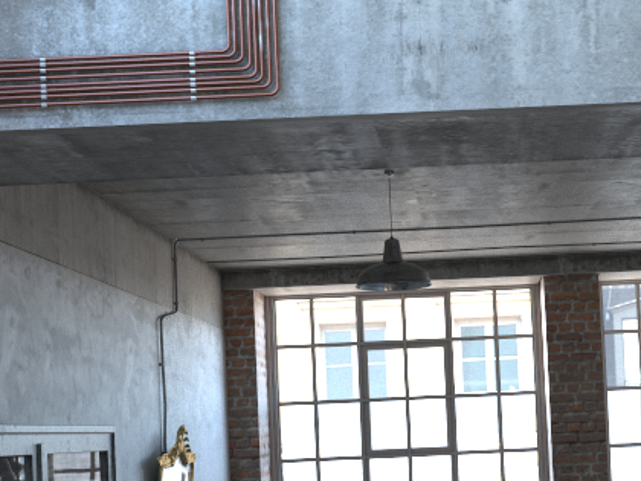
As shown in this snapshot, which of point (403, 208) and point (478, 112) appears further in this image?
point (403, 208)

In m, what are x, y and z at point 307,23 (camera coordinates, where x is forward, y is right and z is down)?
(5.39, -0.04, -0.83)

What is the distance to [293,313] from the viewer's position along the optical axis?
14.5m

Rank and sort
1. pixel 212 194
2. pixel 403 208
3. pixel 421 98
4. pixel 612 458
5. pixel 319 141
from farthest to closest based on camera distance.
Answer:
pixel 612 458, pixel 403 208, pixel 212 194, pixel 319 141, pixel 421 98

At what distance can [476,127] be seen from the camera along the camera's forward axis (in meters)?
5.59

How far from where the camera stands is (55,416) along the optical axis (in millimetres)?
8133

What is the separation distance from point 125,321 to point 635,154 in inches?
187

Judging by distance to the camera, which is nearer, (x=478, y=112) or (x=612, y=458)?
(x=478, y=112)

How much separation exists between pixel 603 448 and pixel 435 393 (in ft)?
6.42

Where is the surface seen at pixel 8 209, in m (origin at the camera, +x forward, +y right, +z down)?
(7.60, -1.67, -0.15)

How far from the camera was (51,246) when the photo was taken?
8.30 m

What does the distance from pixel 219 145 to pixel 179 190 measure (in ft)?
11.8

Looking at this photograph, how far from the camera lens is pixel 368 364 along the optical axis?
14.3 meters

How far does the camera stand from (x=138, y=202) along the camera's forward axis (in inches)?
386

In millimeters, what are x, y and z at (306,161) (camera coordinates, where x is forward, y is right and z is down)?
(6178, -60, -352)

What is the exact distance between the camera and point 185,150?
590cm

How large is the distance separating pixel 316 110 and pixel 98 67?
2.79 feet

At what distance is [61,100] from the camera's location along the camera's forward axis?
5456mm

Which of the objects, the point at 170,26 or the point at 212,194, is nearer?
the point at 170,26

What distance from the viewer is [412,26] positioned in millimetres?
5343

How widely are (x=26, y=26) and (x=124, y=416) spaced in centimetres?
465

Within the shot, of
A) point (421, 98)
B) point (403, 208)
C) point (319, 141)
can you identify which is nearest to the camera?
point (421, 98)

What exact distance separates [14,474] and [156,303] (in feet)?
17.2
